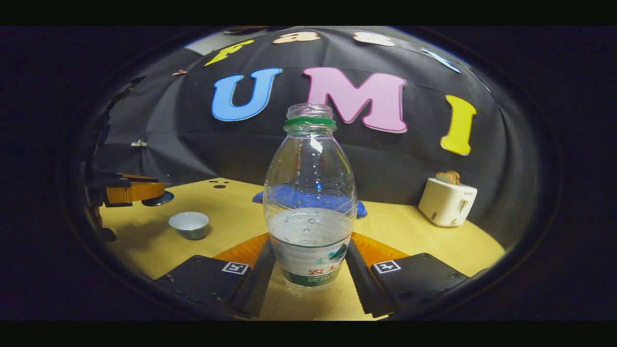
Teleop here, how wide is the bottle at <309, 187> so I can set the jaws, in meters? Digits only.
0.064

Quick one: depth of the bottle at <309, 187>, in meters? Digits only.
0.092

